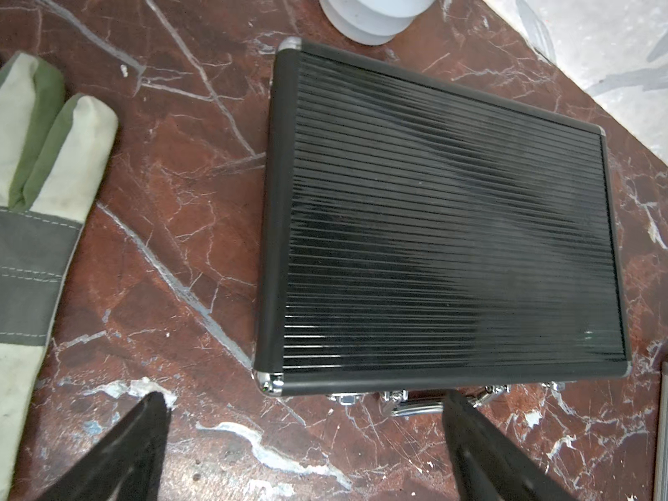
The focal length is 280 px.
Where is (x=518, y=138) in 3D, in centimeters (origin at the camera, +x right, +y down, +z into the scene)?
(14.2, -8.1, 22.5)

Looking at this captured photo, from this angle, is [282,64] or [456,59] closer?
[282,64]

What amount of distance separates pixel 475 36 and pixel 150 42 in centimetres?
32.4

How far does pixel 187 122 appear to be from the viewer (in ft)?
0.679

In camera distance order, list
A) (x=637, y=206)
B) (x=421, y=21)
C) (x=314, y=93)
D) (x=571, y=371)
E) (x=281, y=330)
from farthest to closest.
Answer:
(x=637, y=206)
(x=421, y=21)
(x=571, y=371)
(x=314, y=93)
(x=281, y=330)

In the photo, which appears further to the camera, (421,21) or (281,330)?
(421,21)

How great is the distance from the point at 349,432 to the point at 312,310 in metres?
0.124

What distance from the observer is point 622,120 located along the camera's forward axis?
1.351ft

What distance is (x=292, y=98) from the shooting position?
16.8cm

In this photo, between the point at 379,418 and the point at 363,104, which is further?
the point at 379,418

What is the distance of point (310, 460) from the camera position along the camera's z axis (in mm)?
210

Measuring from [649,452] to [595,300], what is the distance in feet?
0.827

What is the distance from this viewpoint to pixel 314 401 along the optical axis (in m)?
0.216

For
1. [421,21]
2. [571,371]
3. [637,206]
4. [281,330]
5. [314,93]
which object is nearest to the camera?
[281,330]

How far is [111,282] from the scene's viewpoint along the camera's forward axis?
0.180 meters

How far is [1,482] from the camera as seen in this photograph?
14.5cm

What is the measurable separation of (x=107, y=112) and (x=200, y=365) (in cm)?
17.2

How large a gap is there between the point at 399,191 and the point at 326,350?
103 millimetres

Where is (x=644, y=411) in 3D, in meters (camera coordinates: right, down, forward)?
(0.352, 0.171, 0.339)

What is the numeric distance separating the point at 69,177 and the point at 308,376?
0.618ft

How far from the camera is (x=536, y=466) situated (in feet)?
0.208

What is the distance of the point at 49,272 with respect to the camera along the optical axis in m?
0.161

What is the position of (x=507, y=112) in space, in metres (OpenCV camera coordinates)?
(0.134, -0.101, 0.225)
